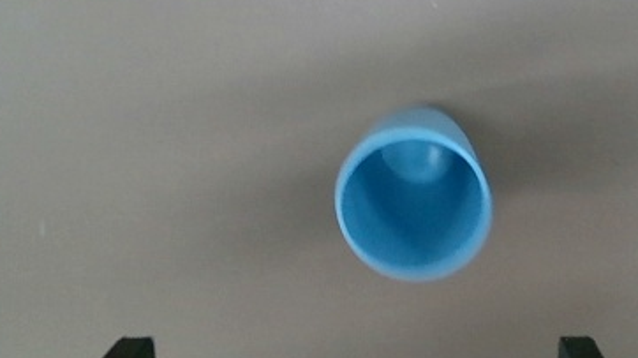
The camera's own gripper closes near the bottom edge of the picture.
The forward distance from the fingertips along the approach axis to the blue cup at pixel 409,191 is 27.6 centimeters.
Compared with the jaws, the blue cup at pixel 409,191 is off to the right.
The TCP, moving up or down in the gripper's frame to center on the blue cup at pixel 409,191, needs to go 2.5 centimeters down.
